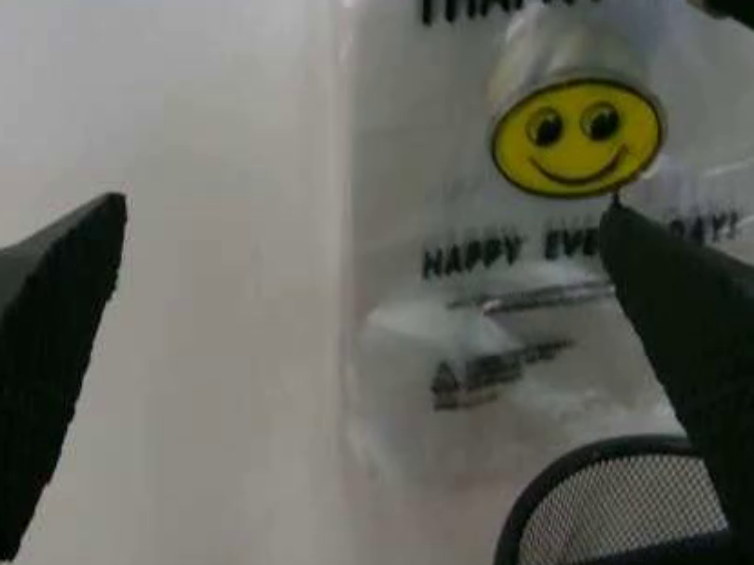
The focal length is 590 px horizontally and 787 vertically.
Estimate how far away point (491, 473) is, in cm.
44.1
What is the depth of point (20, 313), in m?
0.087
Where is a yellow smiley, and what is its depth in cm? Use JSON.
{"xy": [576, 138], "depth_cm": 38.9}
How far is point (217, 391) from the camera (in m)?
0.424
